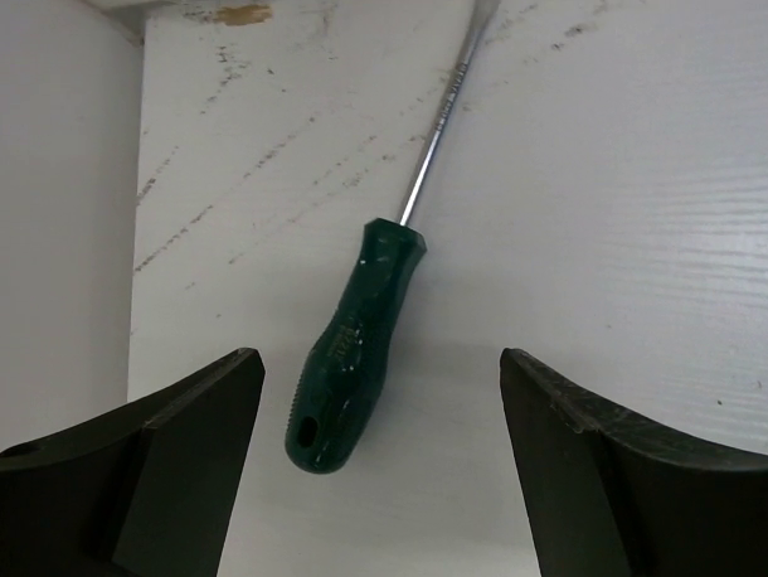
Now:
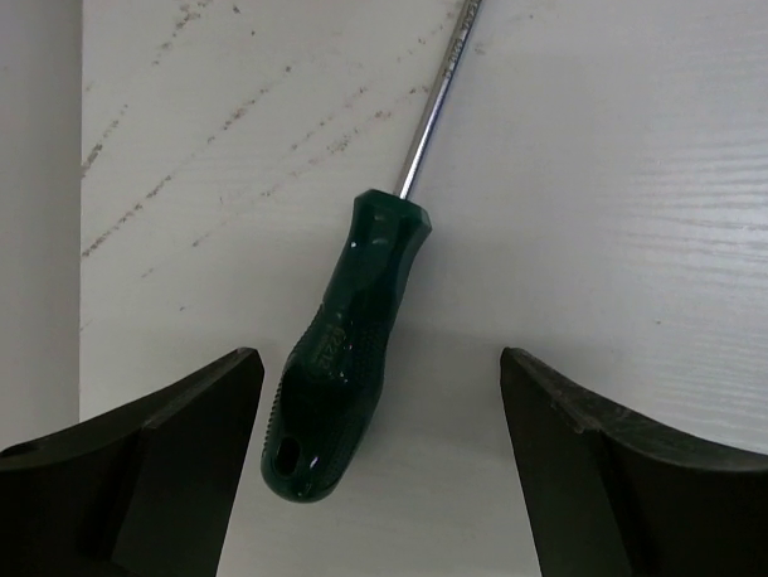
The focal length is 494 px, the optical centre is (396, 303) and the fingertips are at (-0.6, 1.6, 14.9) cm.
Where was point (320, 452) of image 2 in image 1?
[334, 429]
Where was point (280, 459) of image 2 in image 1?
[301, 434]
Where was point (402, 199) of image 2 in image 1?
[402, 226]
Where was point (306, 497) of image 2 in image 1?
[322, 468]
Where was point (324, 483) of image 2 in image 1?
[337, 455]
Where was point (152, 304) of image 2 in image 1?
[193, 312]
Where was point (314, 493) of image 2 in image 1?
[329, 464]
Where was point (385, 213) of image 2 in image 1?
[388, 237]
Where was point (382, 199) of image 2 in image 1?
[385, 226]
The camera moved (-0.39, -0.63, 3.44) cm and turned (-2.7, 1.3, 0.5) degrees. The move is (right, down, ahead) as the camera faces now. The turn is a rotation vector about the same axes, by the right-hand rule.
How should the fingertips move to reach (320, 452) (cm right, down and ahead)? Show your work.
In image 1: (334, 429)
Lens distortion: small
Corrected for the turn = (334, 429) rotated by (2.7, -1.3, -0.5) degrees = (324, 405)
Parallax in y = 405 - 452 = -47 px
Pixels from centre = 405 - 303 = 102 px
Depth = (focal length * move down - pixels from centre * move ahead) / parallax = (494 * (-0.63) - 102 * 3.44) / (-47) = (-311.22 - 350.88) / (-47) = -662.1 / (-47) = 14.1 cm
Right of the camera = (x - centre x) * depth / focal length = (320 - 396) * 14.1 / 494 = -2.2 cm
Down from the camera = (y - centre y) * depth / focal length = (452 - 303) * 14.1 / 494 = 4.3 cm
Offset = (right, down, depth) - fingertips = (-2.2, 4.3, 14.1) - (-0.6, 1.6, 14.9) = (-1.6, 2.7, -0.8) cm
If I closed now, would that point be between the fingertips? maybe
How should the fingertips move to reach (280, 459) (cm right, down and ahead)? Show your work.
In image 1: (301, 434)
Lens distortion: small
Corrected for the turn = (301, 434) rotated by (2.7, -1.3, -0.5) degrees = (292, 411)
Parallax in y = 411 - 459 = -48 px
Pixels from centre = 411 - 303 = 108 px
Depth = (focal length * move down - pixels from centre * move ahead) / parallax = (494 * (-0.63) - 108 * 3.44) / (-48) = (-311.22 - 371.52) / (-48) = -682.74 / (-48) = 14.2 cm
Right of the camera = (x - centre x) * depth / focal length = (280 - 396) * 14.2 / 494 = -3.3 cm
Down from the camera = (y - centre y) * depth / focal length = (459 - 303) * 14.2 / 494 = 4.5 cm
Offset = (right, down, depth) - fingertips = (-3.3, 4.5, 14.2) - (-0.6, 1.6, 14.9) = (-2.7, 2.9, -0.7) cm
If I closed now, would that point be between the fingertips? maybe
